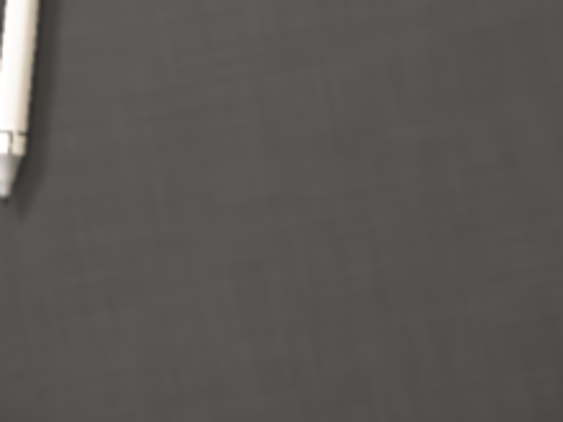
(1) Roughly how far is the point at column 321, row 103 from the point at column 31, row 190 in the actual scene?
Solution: 7.6 cm
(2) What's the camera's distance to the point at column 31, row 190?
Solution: 20.9 cm
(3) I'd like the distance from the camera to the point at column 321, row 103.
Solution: 21.3 cm
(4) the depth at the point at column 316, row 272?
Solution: 21.2 cm
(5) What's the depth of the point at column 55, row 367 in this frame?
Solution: 20.8 cm
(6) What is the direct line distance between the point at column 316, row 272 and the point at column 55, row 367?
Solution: 7.0 cm
